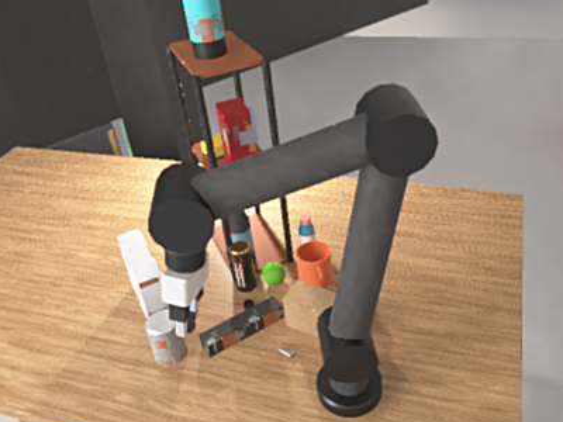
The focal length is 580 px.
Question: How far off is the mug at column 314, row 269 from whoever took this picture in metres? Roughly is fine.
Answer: Roughly 1.4 metres.

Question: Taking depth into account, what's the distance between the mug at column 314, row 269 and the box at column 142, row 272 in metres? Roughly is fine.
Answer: Roughly 0.4 metres.

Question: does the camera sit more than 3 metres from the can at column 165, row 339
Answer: No.

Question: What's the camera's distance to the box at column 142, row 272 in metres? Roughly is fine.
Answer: Roughly 1.3 metres.

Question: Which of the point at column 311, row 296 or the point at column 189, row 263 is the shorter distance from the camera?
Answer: The point at column 189, row 263.

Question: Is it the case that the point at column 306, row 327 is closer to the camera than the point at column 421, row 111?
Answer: No.

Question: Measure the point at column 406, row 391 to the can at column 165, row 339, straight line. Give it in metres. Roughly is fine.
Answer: Roughly 0.5 metres.

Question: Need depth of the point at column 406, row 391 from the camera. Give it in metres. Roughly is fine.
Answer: Roughly 1.2 metres.

